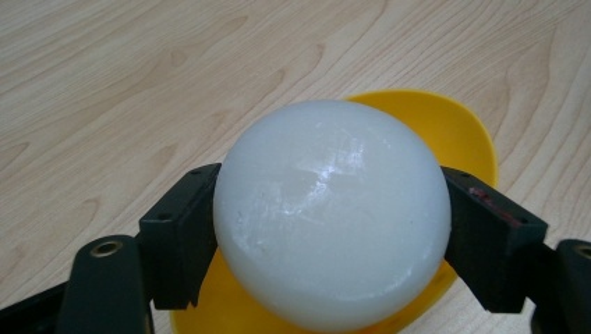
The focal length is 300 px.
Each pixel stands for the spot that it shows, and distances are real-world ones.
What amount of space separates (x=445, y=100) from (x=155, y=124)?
15.9 centimetres

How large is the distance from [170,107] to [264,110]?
0.195ft

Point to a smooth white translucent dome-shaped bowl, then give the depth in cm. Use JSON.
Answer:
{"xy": [332, 215], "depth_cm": 7.3}

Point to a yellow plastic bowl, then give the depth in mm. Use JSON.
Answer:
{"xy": [445, 125], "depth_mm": 121}

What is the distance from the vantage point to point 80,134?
0.18 metres

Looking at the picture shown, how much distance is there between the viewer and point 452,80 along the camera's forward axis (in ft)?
0.62

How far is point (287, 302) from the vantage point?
6.9 cm

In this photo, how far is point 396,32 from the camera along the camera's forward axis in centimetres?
20.7

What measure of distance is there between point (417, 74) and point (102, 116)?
0.660ft

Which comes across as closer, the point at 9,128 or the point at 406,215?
the point at 406,215

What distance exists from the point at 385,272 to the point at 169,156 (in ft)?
0.48

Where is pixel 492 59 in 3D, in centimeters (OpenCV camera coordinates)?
(12.7, -7.0, 19.4)

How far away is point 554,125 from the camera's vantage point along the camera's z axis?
0.17 m

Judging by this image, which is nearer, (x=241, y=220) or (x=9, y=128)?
(x=241, y=220)

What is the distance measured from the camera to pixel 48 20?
0.752 ft

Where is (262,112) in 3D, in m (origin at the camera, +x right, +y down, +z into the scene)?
(-0.020, -0.034, 0.185)

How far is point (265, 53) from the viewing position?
0.671ft

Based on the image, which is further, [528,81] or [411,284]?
[528,81]

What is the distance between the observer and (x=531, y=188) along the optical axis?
15.8 cm
